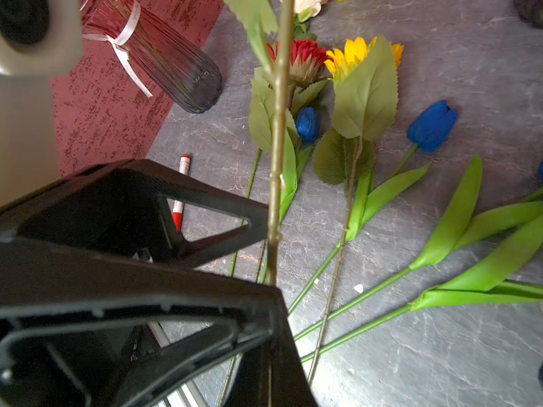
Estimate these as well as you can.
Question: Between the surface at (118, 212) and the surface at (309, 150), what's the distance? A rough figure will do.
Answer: 25 cm

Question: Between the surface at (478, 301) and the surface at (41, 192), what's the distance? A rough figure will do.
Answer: 29 cm

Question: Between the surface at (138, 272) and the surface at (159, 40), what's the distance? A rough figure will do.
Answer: 40 cm

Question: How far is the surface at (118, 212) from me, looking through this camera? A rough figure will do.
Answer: 11 cm

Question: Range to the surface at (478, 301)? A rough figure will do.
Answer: 20 cm

